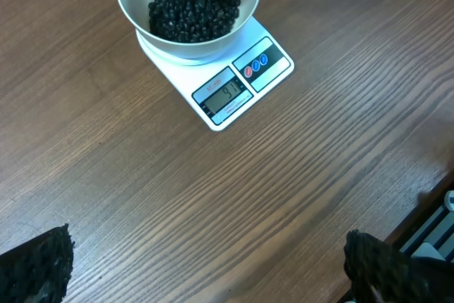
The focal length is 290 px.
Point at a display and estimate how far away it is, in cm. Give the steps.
Position in the image: (229, 90)
Edges: (209, 108), (237, 85)
Size in the image = √((237 - 209)² + (108 - 85)²) = 36 px
Physical size ≈ 5.0 cm
Distance = focal length × physical size / size in the image = 290 × 5.0 / 36 = 40.3 cm
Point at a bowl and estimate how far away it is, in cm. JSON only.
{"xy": [189, 50], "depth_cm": 33.9}
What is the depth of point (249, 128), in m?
0.406
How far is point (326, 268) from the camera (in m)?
0.374
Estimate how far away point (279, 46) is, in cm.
41.2
